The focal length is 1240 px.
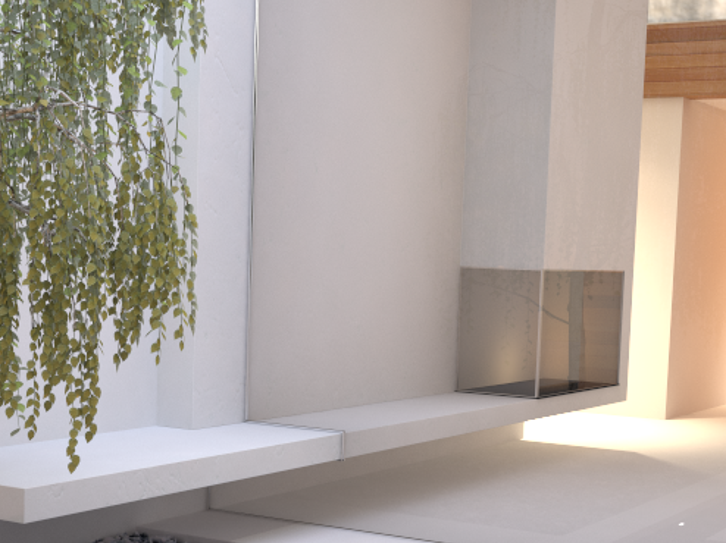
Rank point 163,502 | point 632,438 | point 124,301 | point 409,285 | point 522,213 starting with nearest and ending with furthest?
point 124,301 < point 632,438 < point 522,213 < point 409,285 < point 163,502

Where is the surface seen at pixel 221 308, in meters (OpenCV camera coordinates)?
(-0.54, 0.16, 5.11)

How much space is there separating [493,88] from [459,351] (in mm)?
966

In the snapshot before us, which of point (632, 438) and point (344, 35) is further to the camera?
point (344, 35)

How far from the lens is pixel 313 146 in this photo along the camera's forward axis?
5035mm

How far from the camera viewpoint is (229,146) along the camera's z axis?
16.8 ft

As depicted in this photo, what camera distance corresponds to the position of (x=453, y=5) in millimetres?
4655

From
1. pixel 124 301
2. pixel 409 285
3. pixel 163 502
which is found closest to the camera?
pixel 124 301

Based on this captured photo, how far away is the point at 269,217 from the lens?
517 cm

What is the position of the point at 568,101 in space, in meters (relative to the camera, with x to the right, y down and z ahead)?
(0.70, -0.60, 4.36)

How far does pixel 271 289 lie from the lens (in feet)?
16.9

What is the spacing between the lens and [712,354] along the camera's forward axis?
4014mm

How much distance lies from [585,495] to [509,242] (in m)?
0.96

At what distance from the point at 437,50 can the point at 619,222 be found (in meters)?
1.00

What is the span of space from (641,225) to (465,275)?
0.73 m

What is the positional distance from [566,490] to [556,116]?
4.38 feet

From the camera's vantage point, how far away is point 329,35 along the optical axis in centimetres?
499

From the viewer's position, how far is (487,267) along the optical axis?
455 cm

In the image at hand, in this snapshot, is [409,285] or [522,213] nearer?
[522,213]

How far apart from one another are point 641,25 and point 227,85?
5.62 feet

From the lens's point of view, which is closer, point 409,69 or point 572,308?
point 572,308

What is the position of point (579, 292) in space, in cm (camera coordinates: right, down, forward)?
(76, 7, 432)

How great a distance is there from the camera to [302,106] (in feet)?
16.6
